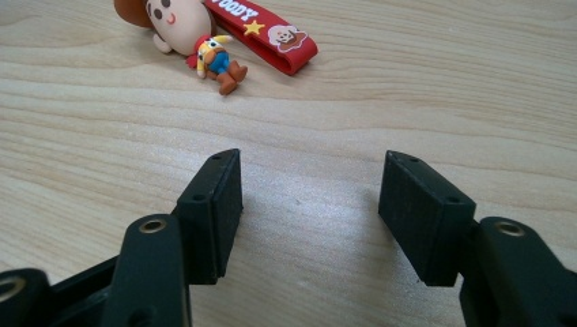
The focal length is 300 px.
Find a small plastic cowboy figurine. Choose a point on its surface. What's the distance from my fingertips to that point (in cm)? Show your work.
Where the fingertips would meet: at (311, 180), depth ≈ 11.2 cm
Small plastic cowboy figurine: at (211, 61), depth ≈ 13.0 cm
Ahead = object depth − fingertip depth = 13.0 − 11.2 = 1.8 cm
Right of the fingertips ≈ -4.3 cm
Down from the fingertips ≈ -5.1 cm
Straight-line distance = √(ahead² + right² + down²) = √(1.8² + (-4.3)² + (-5.1)²) = 6.9 cm
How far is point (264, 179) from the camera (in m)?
0.116
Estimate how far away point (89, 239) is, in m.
0.104
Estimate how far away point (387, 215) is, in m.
0.104
